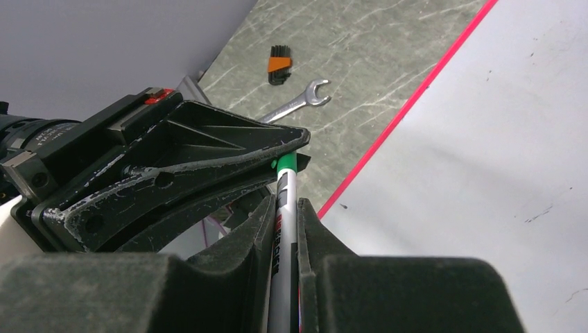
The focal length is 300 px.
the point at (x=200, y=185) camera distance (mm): 153
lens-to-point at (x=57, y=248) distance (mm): 127
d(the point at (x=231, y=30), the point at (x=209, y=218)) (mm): 419
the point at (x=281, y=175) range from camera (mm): 160
